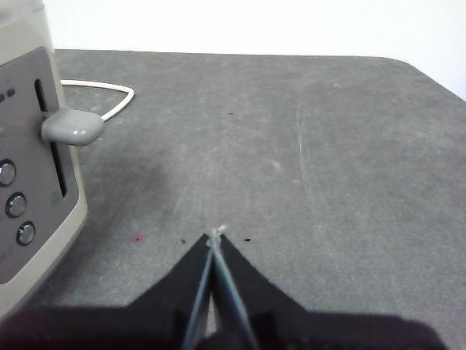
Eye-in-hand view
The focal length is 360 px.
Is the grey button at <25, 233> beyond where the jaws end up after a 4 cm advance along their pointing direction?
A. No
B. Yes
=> B
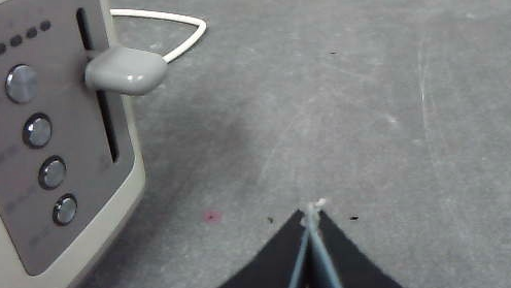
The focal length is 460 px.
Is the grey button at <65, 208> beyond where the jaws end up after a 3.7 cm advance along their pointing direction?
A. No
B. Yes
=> B
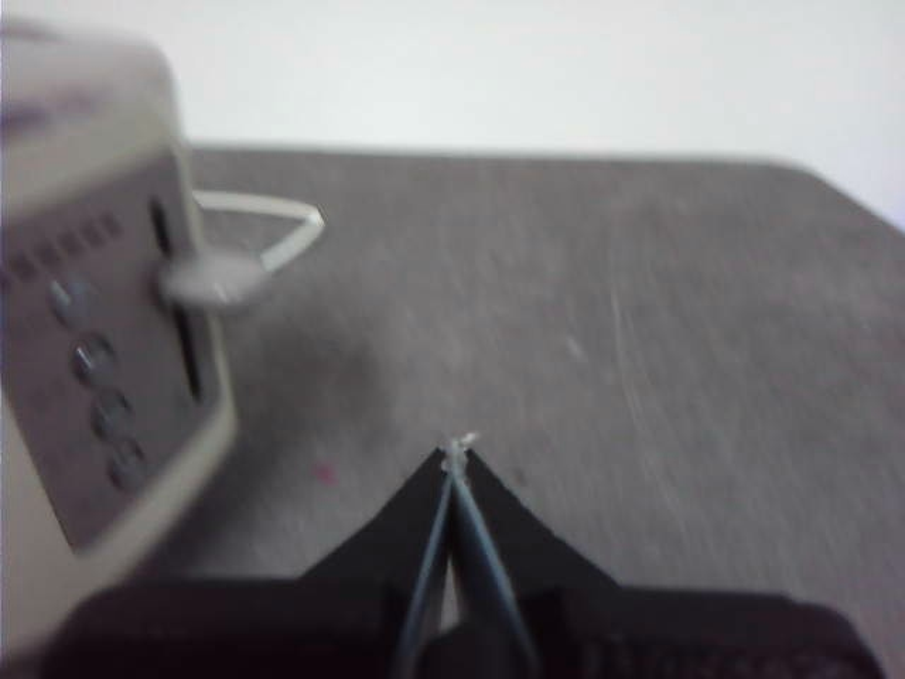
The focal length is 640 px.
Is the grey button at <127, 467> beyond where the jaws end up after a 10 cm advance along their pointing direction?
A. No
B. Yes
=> A
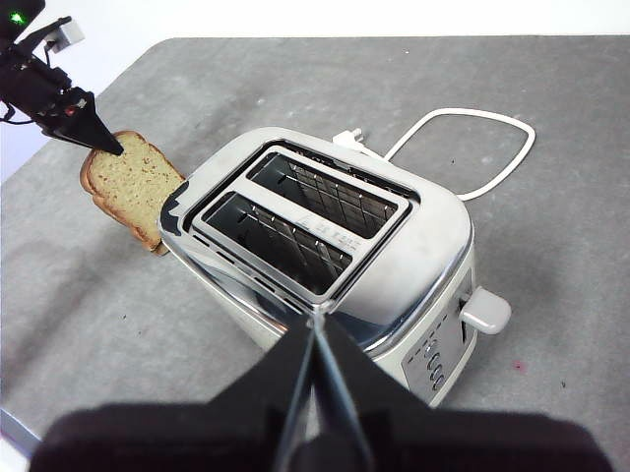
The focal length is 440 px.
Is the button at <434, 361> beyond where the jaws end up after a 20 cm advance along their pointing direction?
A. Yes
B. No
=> B
